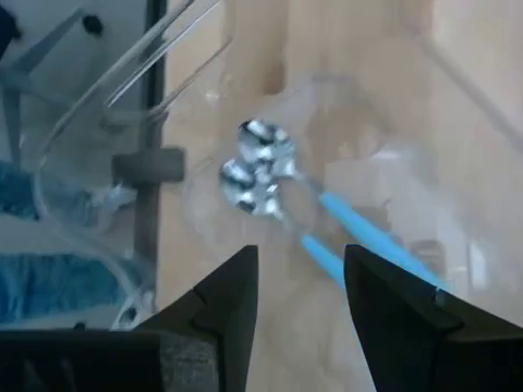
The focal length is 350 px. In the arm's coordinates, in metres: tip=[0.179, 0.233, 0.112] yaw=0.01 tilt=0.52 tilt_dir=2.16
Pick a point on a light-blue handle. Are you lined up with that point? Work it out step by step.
Light-blue handle: at (367, 233)
Where the gripper would land: (339, 240)
Error right in the picture: about 0.017 m
Error up in the picture: about 0.005 m
Picture right, in the arm's axes = (cos(yaw), sin(yaw)) = (cos(0.01), sin(0.01)) = (1.000, 0.010)
Picture up, in the arm's axes = (-sin(yaw), cos(yaw)) = (-0.010, 1.000)
Move = error right * picture right + error up * picture up = 0.017 * (1.000, 0.010) + 0.005 * (-0.010, 1.000) = (0.017, 0.005) m
Goal = tip + move = (0.179, 0.233) + (0.017, 0.005) = (0.196, 0.238) m
Distance to move = sqrt(0.017^2 + 0.005^2) = 0.018 m
Lined up (within 0.02 m)? 0.018 < 0.02, so yes
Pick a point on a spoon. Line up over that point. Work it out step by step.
Spoon: at (251, 195)
Where the gripper would land: (339, 240)
Error right in the picture: about -0.058 m
Error up in the picture: about 0.029 m
Picture right, in the arm's axes = (cos(yaw), sin(yaw)) = (cos(0.01), sin(0.01)) = (1.000, 0.010)
Picture up, in the arm's axes = (-sin(yaw), cos(yaw)) = (-0.010, 1.000)
Move = error right * picture right + error up * picture up = -0.058 * (1.000, 0.010) + 0.029 * (-0.010, 1.000) = (-0.058, 0.028) m
Goal = tip + move = (0.179, 0.233) + (-0.058, 0.028) = (0.121, 0.261) m
Distance to move = sqrt((-0.058)^2 + 0.028^2) = 0.064 m
Lined up before moving (within 0.02 m)? 0.064 >= 0.02, so no
